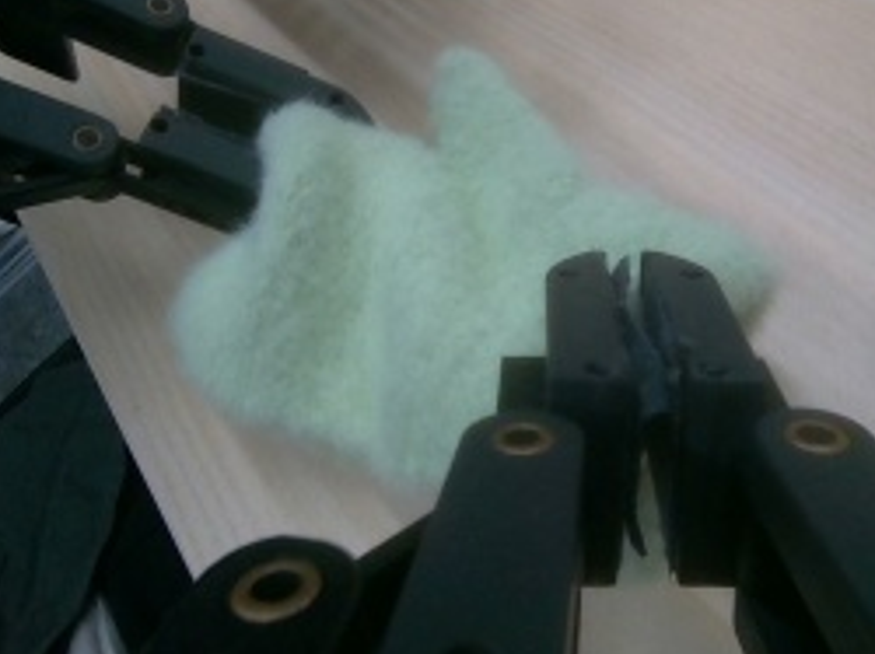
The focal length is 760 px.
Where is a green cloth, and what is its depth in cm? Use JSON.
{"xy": [355, 313], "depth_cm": 12.2}
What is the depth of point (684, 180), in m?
0.162
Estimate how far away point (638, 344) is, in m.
0.091
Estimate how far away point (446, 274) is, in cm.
11.7
